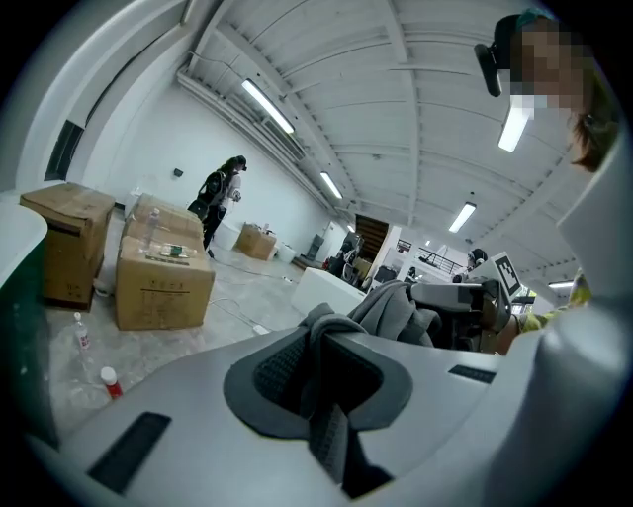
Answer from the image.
**Give the depth of pixel 250,232 relative to the camera.
A) 1.53 m
B) 3.29 m
C) 0.71 m
D) 0.33 m**
B

**Which has more distance from the camera: pixel 232,335 or pixel 216,262?
A) pixel 232,335
B) pixel 216,262**
B

**From this vantage point, how far off is pixel 233,211?
A) 9.95 m
B) 5.65 m
C) 1.83 m
D) 3.21 m**
D

**I want to know how far pixel 240,259 is from the camera.
A) 2.68 m
B) 1.48 m**
A

**What's the 3D distance pixel 322,293 to pixel 233,211?
A) 2.82 m
B) 4.74 m**
A

**Find the depth of pixel 379,276.
A) 2.33 m
B) 6.28 m
C) 3.82 m**
C

**Depth of pixel 322,293 from the viewer?
A) 0.87 m
B) 1.84 m
C) 0.20 m
D) 0.41 m**
B

